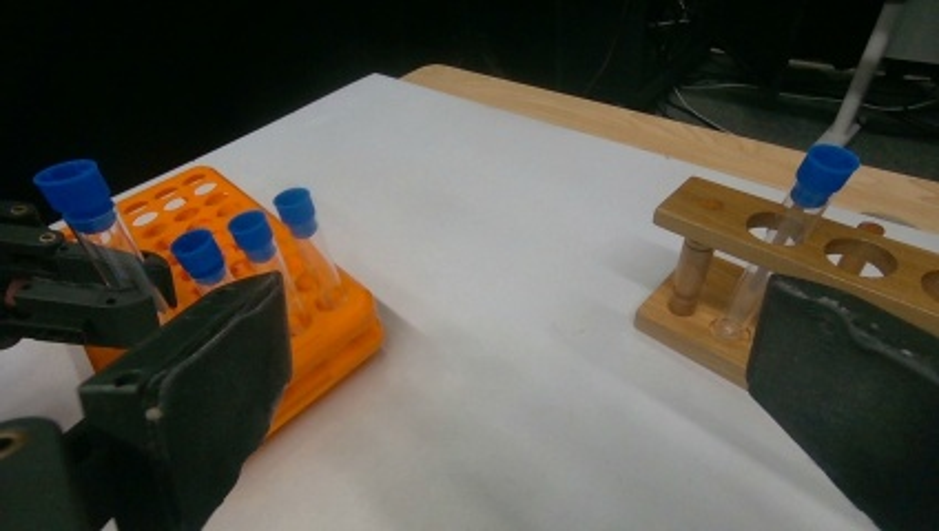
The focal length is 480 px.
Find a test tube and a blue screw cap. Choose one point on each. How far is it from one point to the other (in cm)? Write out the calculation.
Test tube: at (291, 202), depth: about 21.2 cm
Blue screw cap: at (249, 226), depth: about 20.0 cm
Offset across the image: about 1.8 cm
Depth offset = 21.2 - 20.0 = 1.2 cm
Distance = sqrt(offset across the image^2 + depth offset^2) = sqrt(1.8^2 + 1.2^2) = 2.2 cm
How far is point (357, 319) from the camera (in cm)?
24.9
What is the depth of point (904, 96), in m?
1.57
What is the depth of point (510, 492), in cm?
21.9
